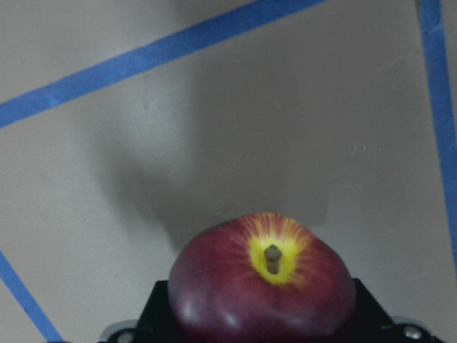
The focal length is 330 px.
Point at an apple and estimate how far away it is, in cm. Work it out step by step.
Pixel: (255, 279)
Opposite edges: (169, 277), (350, 277)
Apparent span = 350 - 169 = 181 px
Actual span ≈ 7.3 cm
Depth = focal length · actual span / apparent span = 330 · 7.3 / 181 = 13.3 cm
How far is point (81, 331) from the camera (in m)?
0.19
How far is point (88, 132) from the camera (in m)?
0.15
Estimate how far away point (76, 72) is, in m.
0.14
